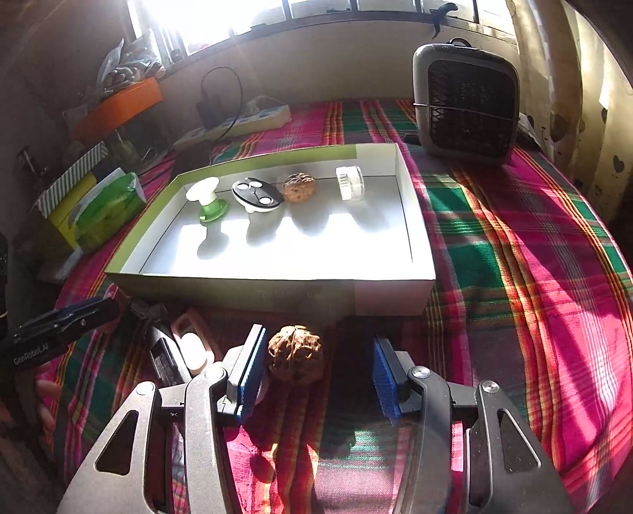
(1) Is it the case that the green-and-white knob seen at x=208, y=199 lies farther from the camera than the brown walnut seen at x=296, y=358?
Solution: yes
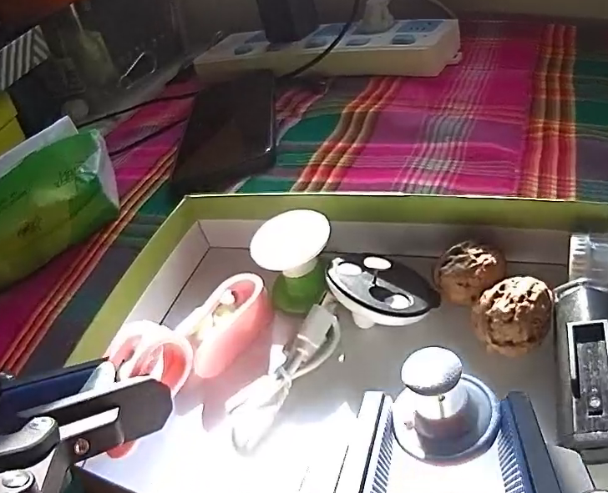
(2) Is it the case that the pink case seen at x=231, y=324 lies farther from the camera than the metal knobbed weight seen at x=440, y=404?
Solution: yes
